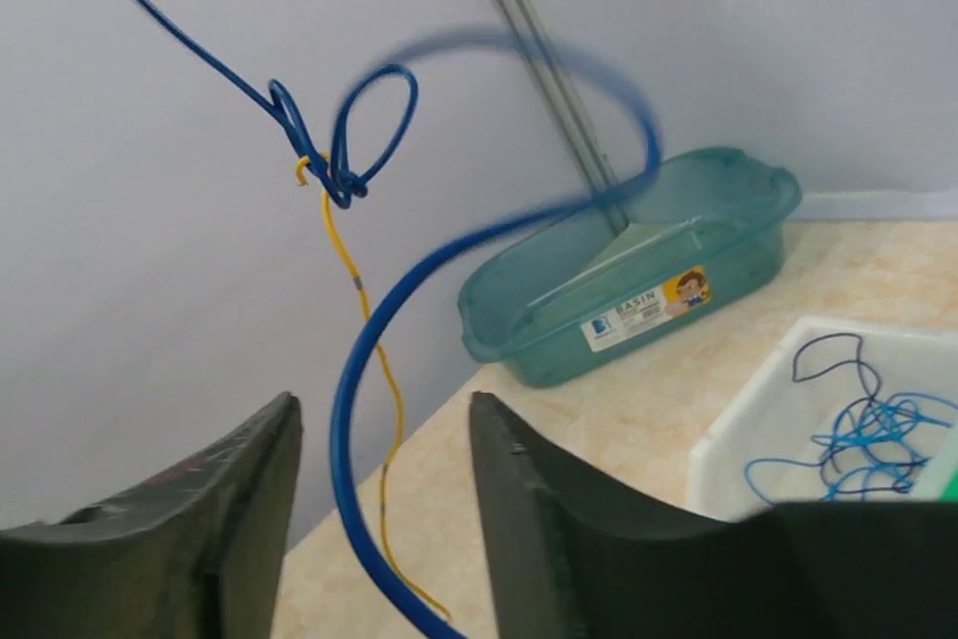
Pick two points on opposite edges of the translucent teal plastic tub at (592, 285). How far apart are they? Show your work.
True size ≈ 35.2 cm
Opposite edges: (470, 351), (795, 181)
Apparent size = √((795 − 470)² + (351 − 181)²) = 367 px
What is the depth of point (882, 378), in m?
0.37
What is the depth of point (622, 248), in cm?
77.8
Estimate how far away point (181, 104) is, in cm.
60.6
